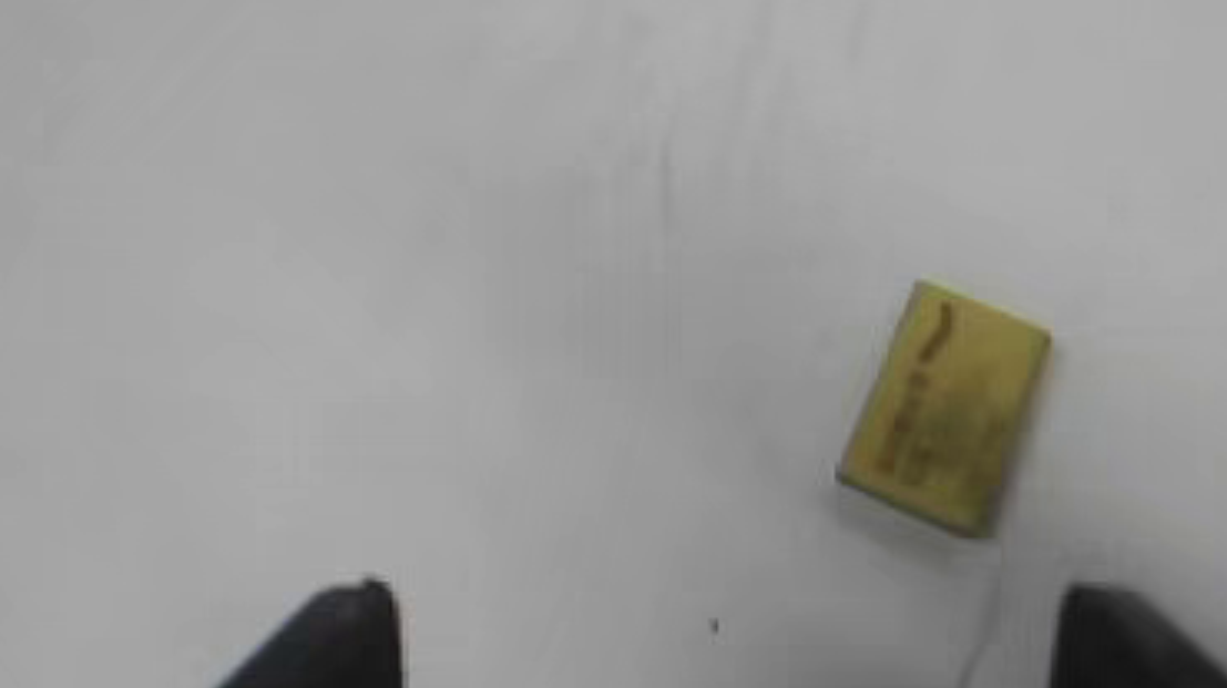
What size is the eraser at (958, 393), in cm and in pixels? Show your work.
True size: about 3.2 cm
Edges: (909, 513), (994, 308)
Size in the image = sqrt((994 - 909)^2 + (513 - 308)^2) = 222 px
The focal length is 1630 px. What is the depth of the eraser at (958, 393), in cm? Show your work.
Distance = focal length * true size / size in the image = 1630 * 3.2 / 222 = 23.5 cm
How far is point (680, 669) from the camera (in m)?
0.24
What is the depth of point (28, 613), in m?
0.25
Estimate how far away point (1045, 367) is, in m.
0.24
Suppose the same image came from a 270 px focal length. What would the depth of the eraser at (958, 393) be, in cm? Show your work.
Distance = focal length * true size / size in the image = 270 * 3.2 / 222 = 3.9 cm
